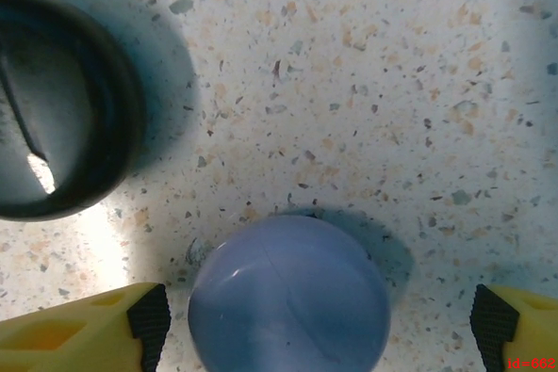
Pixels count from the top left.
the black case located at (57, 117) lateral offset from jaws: Left: 5.0 centimeters.
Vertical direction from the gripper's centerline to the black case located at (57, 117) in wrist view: Up.
